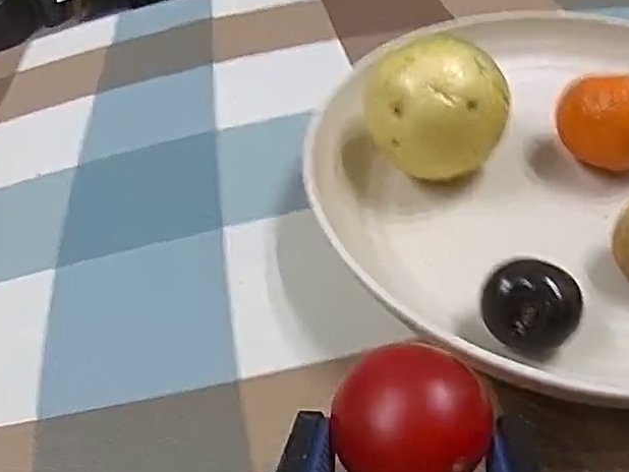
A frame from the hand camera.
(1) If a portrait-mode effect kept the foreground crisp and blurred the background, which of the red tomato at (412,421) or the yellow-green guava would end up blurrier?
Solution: The yellow-green guava
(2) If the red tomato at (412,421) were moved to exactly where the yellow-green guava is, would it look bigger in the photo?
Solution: No
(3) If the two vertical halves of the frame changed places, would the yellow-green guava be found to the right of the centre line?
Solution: No
